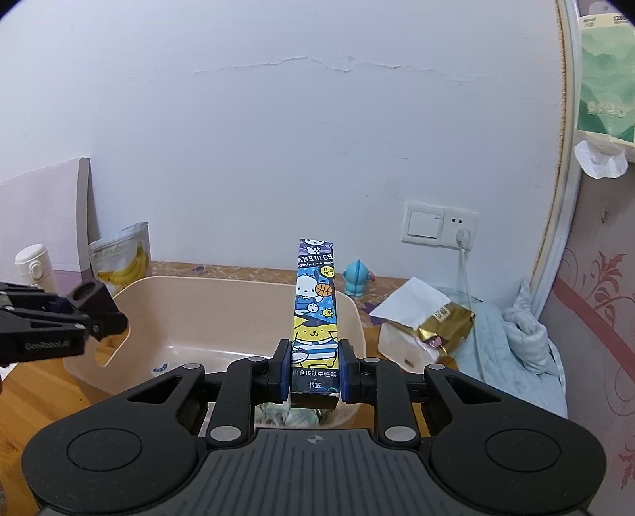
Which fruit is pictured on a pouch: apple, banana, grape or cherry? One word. Banana
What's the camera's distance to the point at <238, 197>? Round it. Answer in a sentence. The camera is separated from the point at <238, 197> by 60 centimeters.
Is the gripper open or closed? Closed on a cartoon-printed box
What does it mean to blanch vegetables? Boil briefly, then cool in ice water
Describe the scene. A black gripper holds a tall, colourful cartoon-printed box in front of a beige plastic bin on a wooden surface. Around it are a pouch with bananas on it, a small blue figure, a gold packet and some light blue cloth. Behind is a white wall with a crack, a light switch and a socket with a plug in it.
